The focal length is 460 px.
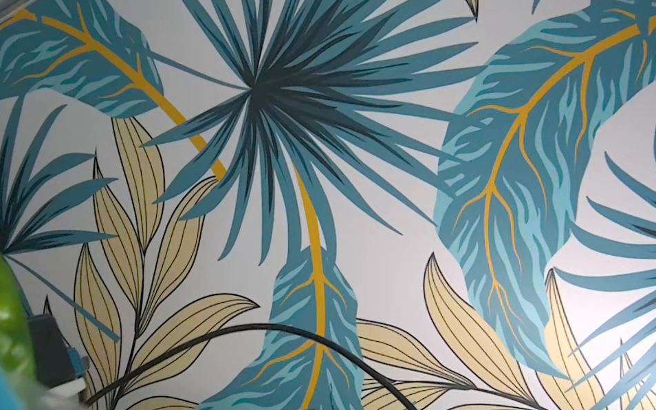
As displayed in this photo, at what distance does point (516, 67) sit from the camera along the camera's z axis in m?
0.673

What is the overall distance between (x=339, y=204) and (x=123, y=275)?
1.011ft

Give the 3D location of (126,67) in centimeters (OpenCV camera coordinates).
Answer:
(-27.2, -17.5, 58.5)

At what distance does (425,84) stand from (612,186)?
268 millimetres

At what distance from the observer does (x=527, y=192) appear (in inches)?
26.75

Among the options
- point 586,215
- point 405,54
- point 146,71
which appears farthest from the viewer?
point 586,215

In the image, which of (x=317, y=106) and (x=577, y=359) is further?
(x=577, y=359)

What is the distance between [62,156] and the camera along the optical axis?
569 millimetres

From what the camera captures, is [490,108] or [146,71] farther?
[490,108]

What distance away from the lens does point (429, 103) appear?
65.6cm

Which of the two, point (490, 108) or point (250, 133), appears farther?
point (490, 108)

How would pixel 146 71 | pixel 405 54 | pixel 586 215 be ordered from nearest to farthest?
pixel 146 71, pixel 405 54, pixel 586 215

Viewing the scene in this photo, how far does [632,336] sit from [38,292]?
0.805m

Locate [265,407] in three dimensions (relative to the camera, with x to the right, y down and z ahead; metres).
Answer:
(-0.090, 0.266, 0.630)

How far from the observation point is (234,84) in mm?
613

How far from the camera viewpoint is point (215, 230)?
60.9 centimetres

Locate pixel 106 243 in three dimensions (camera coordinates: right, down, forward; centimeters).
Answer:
(-30.4, 4.9, 58.2)

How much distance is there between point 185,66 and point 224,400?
17.09 inches

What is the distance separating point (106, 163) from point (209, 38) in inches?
8.25

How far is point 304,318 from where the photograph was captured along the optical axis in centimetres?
63.6

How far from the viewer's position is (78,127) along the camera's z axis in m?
0.573

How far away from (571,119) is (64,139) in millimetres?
664

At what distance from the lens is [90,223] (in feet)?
1.894
